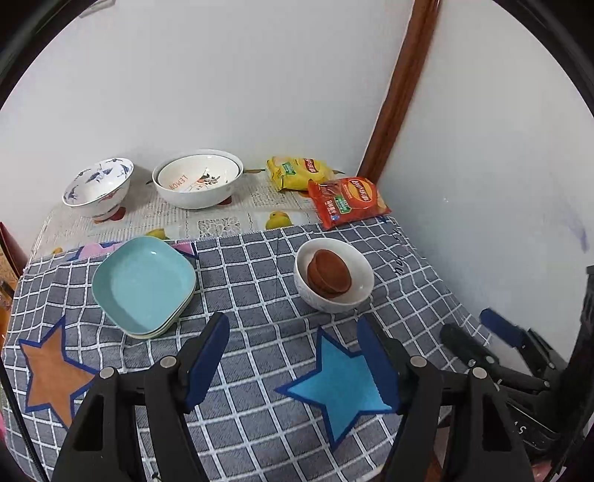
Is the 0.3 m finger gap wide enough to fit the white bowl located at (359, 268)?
Yes
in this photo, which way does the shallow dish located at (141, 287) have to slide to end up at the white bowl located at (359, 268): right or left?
right
